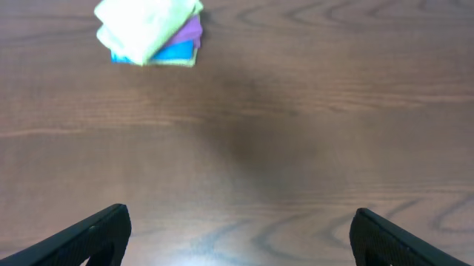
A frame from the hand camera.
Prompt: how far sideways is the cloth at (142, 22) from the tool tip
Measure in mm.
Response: 161 millimetres left

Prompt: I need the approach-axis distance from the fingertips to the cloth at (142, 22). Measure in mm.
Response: 370 millimetres

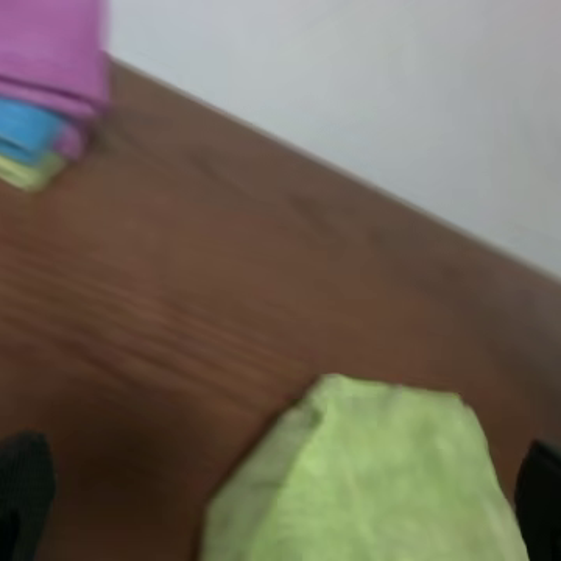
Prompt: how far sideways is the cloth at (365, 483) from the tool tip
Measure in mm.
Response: 55 millimetres right

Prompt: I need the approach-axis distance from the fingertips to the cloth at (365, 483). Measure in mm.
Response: 165 millimetres

